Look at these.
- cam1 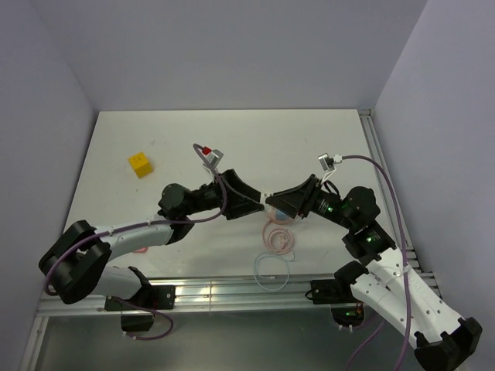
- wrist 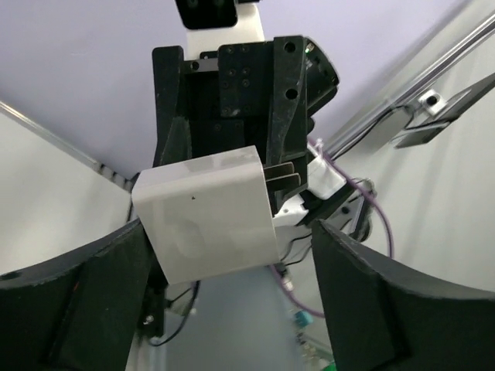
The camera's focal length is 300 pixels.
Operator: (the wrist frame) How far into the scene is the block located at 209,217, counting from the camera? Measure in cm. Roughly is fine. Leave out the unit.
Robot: 13
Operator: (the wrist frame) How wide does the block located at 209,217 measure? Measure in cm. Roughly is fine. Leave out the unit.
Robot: 5
